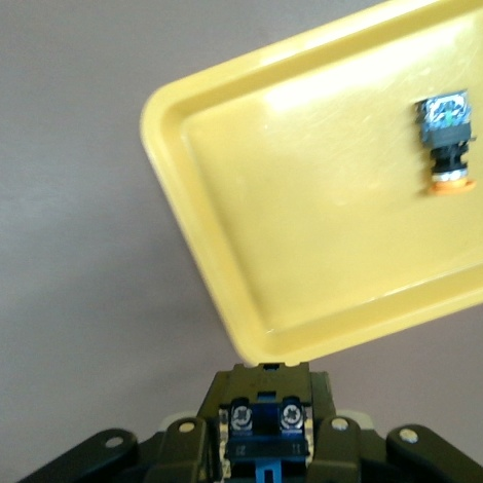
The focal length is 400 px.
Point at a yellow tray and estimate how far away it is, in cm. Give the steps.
Location: (288, 154)
Edge pixels: (335, 21), (436, 317)
Apparent size = sqrt((436 - 335)^2 + (317 - 21)^2) = 313 px
Actual size ≈ 26.4 cm
Distance from the camera = focal length * actual size / apparent size = 400 * 26.4 / 313 = 33.7 cm
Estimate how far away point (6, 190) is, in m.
0.339
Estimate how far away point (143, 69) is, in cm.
31.6
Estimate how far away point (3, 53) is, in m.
0.308
